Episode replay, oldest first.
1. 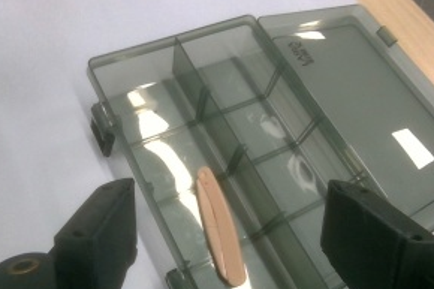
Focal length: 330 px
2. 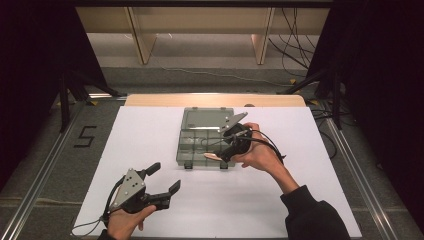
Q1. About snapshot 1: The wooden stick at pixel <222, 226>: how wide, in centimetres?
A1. 2.0 centimetres

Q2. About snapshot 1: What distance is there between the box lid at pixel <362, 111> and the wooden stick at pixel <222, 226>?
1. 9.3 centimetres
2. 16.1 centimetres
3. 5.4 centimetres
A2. 2

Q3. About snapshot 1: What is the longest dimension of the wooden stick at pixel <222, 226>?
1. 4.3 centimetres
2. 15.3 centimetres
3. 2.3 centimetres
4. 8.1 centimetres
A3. 4

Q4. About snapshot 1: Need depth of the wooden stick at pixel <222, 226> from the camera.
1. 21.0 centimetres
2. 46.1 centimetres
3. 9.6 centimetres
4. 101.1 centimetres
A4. 1

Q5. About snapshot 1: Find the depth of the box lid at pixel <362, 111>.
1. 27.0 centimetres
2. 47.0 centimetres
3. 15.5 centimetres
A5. 1

